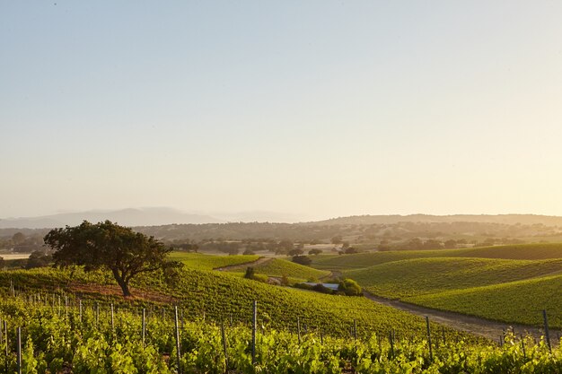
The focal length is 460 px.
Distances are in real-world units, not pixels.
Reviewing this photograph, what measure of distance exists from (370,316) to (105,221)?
31239mm

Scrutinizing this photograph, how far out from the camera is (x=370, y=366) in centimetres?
1620

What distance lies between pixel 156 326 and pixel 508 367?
1608cm

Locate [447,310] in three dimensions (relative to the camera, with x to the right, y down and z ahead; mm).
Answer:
(21638, 16097, 59625)

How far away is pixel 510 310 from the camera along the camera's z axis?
54.3m

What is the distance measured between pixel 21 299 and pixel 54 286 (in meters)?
7.97

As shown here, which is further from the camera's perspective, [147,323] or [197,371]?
[147,323]

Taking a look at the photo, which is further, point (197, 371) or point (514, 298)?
point (514, 298)

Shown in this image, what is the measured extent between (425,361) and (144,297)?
118ft

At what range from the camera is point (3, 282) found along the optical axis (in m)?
47.5

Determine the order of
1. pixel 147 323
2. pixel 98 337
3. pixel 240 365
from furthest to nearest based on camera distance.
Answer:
pixel 147 323 → pixel 98 337 → pixel 240 365

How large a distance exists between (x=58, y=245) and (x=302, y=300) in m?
28.8

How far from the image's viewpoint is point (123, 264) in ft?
163

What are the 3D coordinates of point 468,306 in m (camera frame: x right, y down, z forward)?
(24.31, 15.51, 59.59)

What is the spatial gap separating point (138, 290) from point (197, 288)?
23.9ft

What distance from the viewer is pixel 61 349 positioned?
59.5 feet

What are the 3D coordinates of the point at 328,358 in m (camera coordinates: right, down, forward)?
(1.82, 6.63, 17.75)

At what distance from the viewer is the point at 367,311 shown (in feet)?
187

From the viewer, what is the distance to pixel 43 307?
32.6m

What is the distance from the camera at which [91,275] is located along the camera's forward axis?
54.4m

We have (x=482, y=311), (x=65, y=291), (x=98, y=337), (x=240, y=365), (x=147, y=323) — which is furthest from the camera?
(x=482, y=311)

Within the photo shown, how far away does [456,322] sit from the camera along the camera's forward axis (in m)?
52.9

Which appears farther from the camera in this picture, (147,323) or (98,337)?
(147,323)
